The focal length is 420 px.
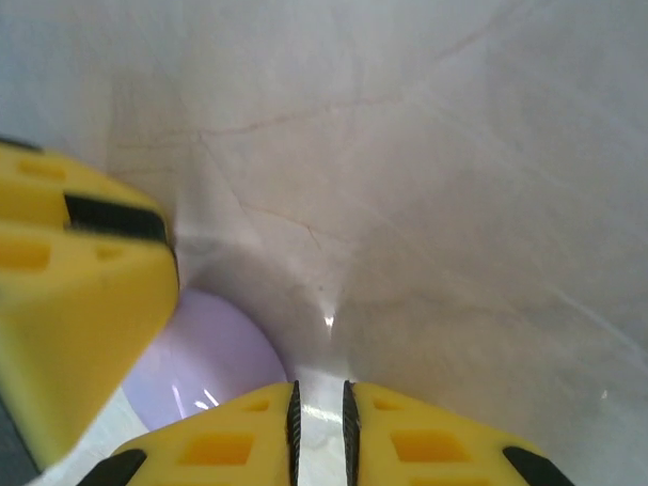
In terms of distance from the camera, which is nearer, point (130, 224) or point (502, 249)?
point (502, 249)

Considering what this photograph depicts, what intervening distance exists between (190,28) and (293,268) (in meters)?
0.053

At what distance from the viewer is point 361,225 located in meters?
0.081

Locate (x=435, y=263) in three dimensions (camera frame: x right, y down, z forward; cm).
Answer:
(2.0, 0.4, 7.6)

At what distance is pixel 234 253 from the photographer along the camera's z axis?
10.0 centimetres

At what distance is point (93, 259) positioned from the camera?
0.070 metres

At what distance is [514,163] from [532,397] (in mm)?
43

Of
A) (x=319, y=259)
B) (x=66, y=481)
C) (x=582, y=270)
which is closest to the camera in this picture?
(x=582, y=270)

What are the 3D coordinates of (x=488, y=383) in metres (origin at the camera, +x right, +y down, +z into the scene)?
(0.031, 0.027, 0.080)

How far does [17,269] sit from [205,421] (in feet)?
0.129

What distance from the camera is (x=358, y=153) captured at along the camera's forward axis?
76 millimetres

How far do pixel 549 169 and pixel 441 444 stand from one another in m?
0.047

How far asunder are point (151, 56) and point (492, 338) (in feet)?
0.297

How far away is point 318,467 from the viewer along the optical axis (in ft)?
0.373

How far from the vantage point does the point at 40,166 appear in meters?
0.095

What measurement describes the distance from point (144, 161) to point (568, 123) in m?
0.090

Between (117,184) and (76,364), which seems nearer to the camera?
(76,364)

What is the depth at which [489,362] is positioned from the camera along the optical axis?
0.257ft

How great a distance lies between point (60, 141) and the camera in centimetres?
11.7

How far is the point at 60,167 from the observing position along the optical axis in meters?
0.099

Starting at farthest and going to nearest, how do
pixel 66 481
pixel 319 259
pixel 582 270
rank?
1. pixel 66 481
2. pixel 319 259
3. pixel 582 270

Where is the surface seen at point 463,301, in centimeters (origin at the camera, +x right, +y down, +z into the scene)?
(2.5, 1.1, 7.6)
